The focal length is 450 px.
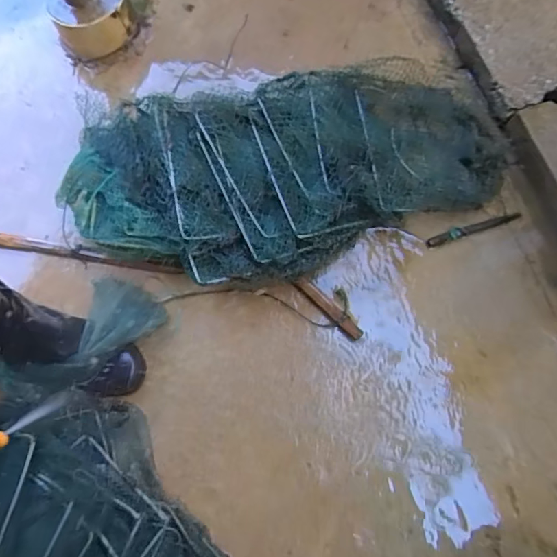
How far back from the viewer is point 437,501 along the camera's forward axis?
0.676m

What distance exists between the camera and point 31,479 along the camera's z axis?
0.644 m

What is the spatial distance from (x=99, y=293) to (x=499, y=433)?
2.266ft

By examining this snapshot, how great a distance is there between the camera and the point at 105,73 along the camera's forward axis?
3.010 feet

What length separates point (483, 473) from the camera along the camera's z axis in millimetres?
688

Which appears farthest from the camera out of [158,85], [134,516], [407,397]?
[158,85]

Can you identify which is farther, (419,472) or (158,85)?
(158,85)

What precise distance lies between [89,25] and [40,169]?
0.287 m

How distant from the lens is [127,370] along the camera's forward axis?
0.724 meters

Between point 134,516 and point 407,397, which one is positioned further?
point 407,397

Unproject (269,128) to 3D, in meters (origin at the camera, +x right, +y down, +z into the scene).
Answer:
(-0.015, -0.263, 0.790)

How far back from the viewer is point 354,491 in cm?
68.6

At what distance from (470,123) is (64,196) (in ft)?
2.453

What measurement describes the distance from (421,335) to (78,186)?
62.3 cm

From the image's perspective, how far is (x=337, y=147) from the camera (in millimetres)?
793

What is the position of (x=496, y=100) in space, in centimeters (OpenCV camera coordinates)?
(41.5, -33.9, 85.7)

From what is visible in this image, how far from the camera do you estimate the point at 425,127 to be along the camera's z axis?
2.869 ft

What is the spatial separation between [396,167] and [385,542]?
23.78 inches

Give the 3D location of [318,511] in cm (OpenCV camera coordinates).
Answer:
(6.0, 35.1, 67.8)

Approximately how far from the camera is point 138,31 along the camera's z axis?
0.925 m

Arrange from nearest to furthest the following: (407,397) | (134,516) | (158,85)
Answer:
(134,516) → (407,397) → (158,85)

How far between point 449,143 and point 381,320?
38.0cm

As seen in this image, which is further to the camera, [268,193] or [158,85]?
[158,85]
